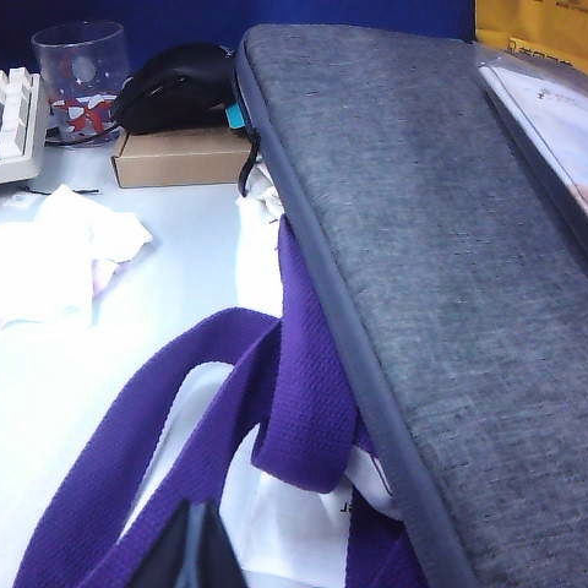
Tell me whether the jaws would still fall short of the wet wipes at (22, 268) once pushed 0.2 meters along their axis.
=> Yes
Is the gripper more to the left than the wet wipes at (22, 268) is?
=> No
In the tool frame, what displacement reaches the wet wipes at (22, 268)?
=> Left 0.145 meters, down 0.098 meters, forward 0.257 meters
